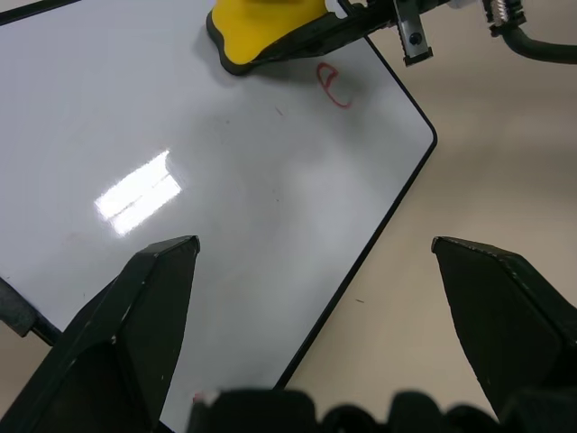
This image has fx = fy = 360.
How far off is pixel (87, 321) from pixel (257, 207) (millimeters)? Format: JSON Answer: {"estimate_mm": 131}
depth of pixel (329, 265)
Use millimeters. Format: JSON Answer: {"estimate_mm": 207}
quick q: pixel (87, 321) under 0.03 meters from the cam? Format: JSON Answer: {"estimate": false}
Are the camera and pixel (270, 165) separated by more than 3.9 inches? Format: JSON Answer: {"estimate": true}
